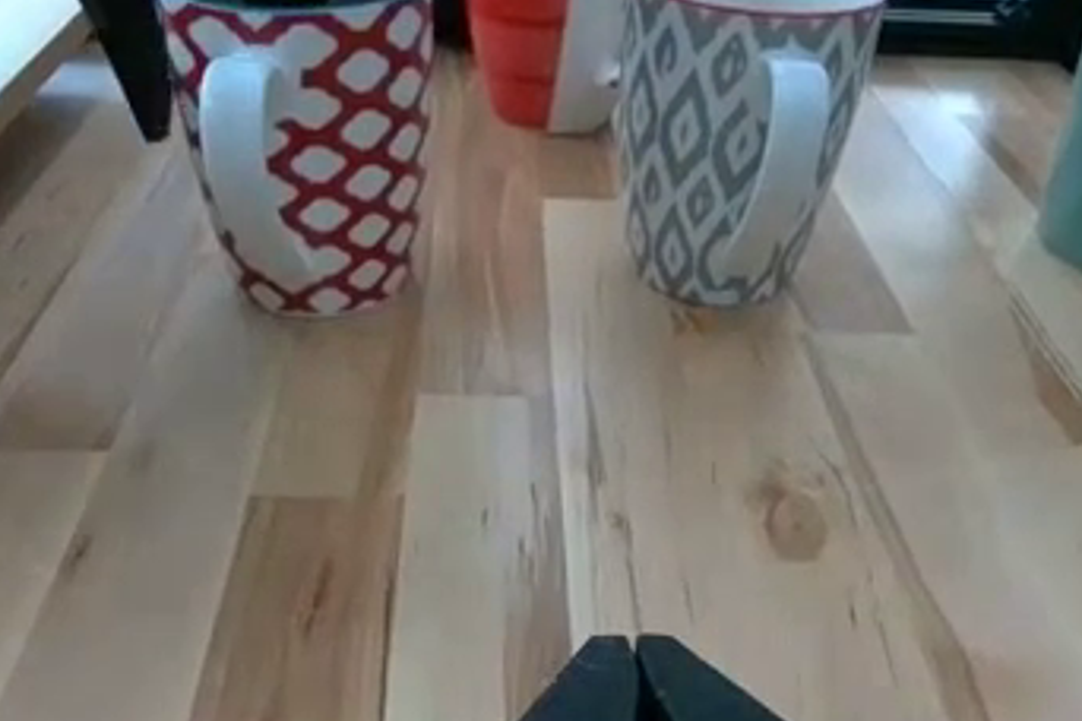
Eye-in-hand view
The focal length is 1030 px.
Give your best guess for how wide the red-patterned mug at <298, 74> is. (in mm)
73

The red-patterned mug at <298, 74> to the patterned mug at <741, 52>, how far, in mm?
130

